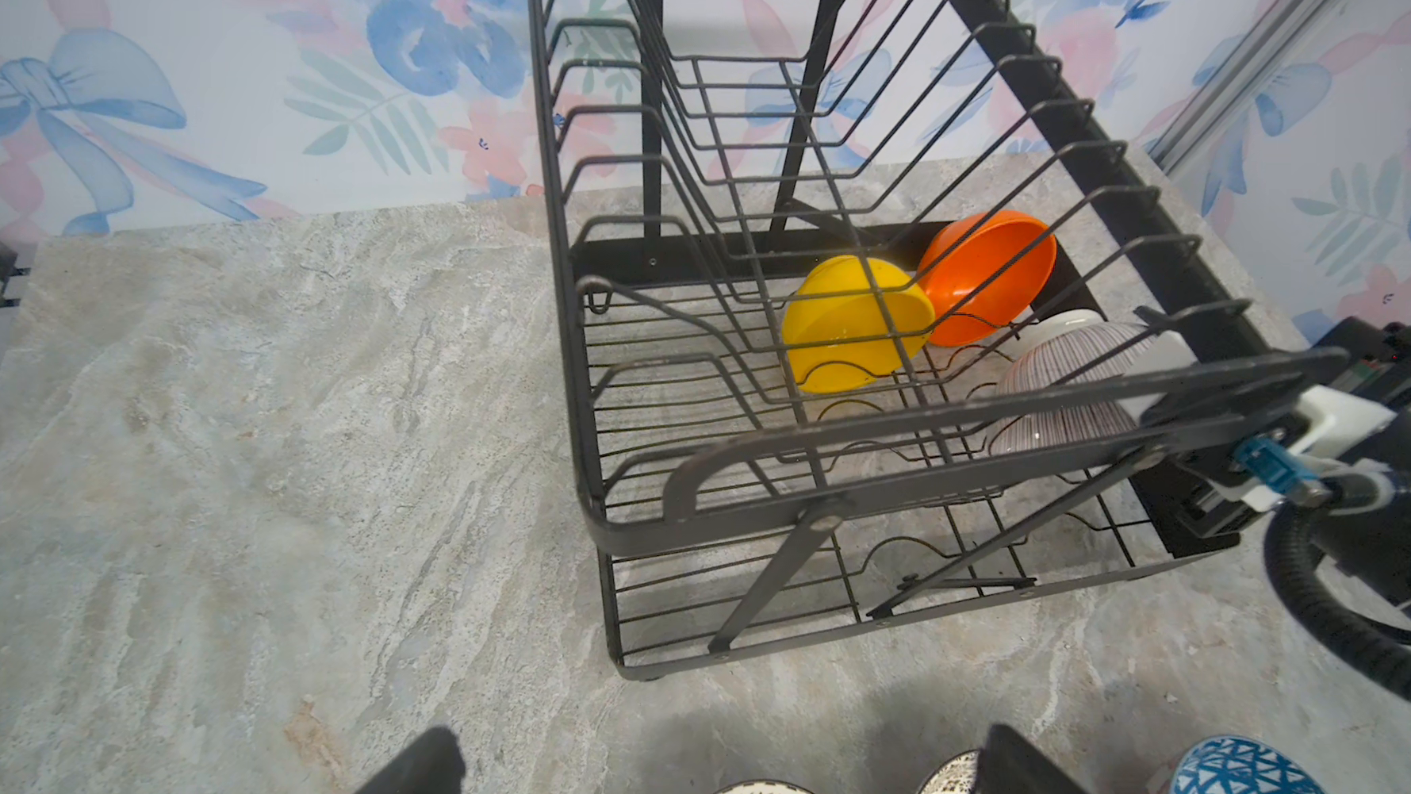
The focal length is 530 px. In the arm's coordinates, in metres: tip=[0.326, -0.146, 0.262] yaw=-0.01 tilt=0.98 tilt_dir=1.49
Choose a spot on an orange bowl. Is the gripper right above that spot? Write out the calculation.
Orange bowl: pixel (979, 249)
Going straight down, the gripper lands at: (664, 766)
Error right in the image ≈ 0.223 m
Error up in the image ≈ 0.323 m
Image right, in the arm's axes = (cos(yaw), sin(yaw)) = (cos(-0.01), sin(-0.01)) = (1.000, -0.010)
Image up, in the arm's axes = (-sin(yaw), cos(yaw)) = (0.010, 1.000)
Move = error right * image right + error up * image up = 0.223 * (1.000, -0.010) + 0.323 * (0.010, 1.000) = (0.226, 0.321) m
Goal = tip + move = (0.326, -0.146) + (0.226, 0.321) = (0.552, 0.175) m
Length of the move = sqrt(0.226^2 + 0.321^2) = 0.393 m
Lined up (within 0.02 m)? 0.393 >= 0.02, so no
